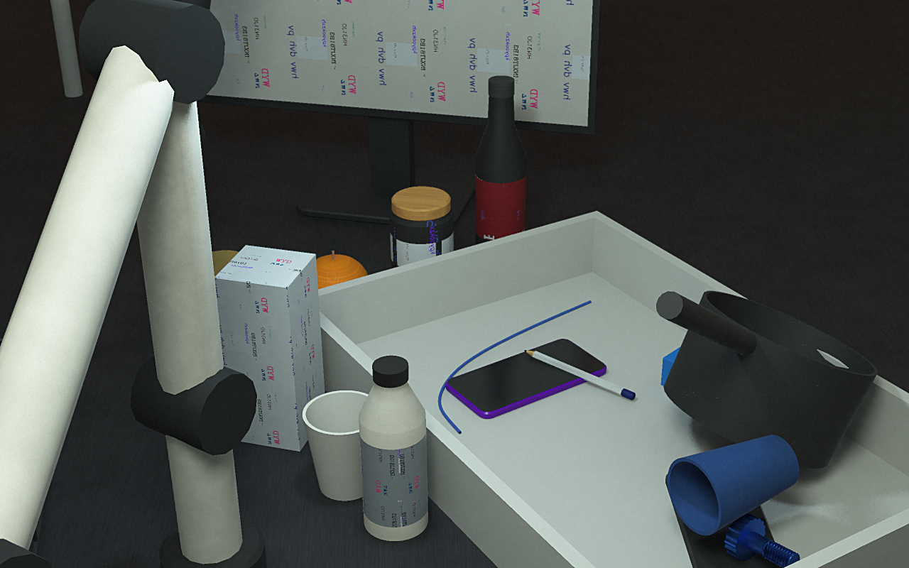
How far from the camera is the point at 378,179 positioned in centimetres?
176.3

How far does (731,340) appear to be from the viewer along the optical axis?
3.529 feet

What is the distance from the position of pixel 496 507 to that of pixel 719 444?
0.282m

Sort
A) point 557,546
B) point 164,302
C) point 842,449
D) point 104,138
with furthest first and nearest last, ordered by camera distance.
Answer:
point 842,449
point 557,546
point 164,302
point 104,138

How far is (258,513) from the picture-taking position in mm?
1161

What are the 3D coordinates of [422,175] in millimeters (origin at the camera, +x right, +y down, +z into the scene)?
(-44, -151, 1807)

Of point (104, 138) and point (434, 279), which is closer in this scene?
point (104, 138)

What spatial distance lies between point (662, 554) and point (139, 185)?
55.5 cm

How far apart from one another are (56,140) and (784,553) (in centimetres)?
133.2

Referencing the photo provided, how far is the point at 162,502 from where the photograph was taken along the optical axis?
3.862 ft

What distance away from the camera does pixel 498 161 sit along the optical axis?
1.506m

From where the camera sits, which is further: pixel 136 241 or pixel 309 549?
pixel 136 241

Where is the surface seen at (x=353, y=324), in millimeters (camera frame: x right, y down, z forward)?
(-109, 43, 1402)

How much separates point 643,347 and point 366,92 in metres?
0.537

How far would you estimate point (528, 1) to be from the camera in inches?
62.47

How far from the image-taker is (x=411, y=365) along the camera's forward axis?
54.18 inches

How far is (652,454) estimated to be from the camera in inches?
48.47
